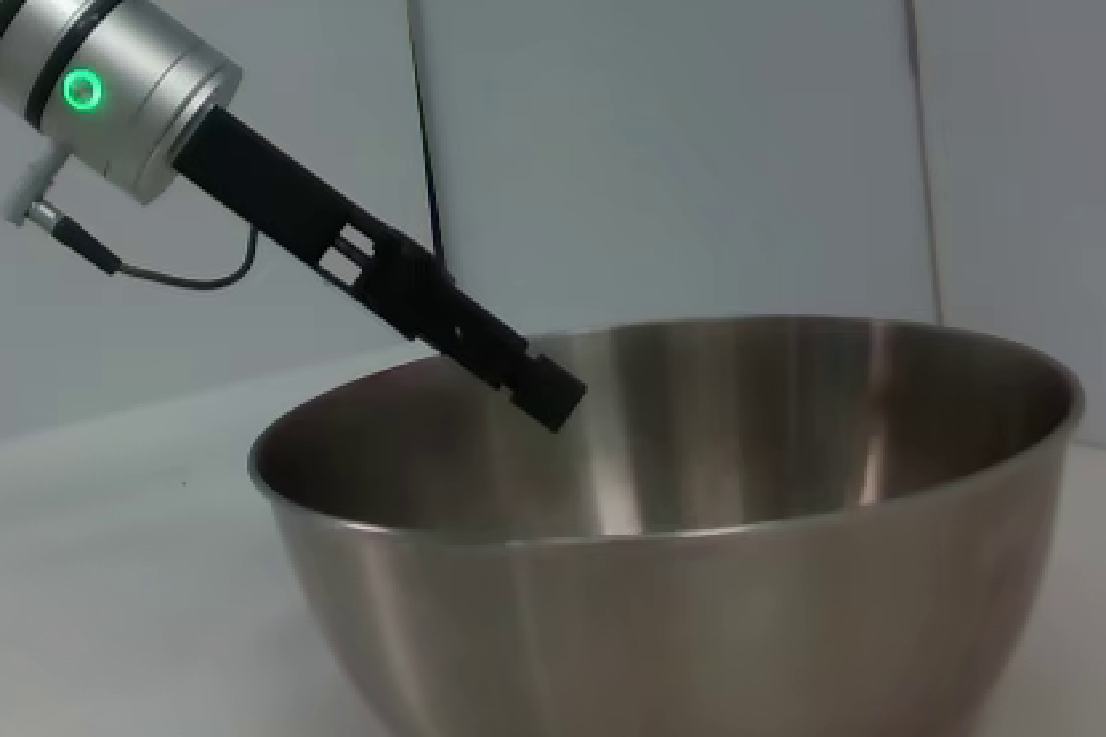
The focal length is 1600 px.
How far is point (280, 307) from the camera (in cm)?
100.0
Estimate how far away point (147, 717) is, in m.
0.507
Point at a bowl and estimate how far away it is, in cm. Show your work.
Location: (716, 647)
Endpoints: (307, 596), (1050, 550)
Apparent size = sqrt((1050 - 307)**2 + (596 - 550)**2) = 744 px
Real size ~ 18.2 cm
Distance = focal length * real size / apparent size = 1600 * 18.2 / 744 = 39.1 cm
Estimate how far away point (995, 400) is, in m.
0.444
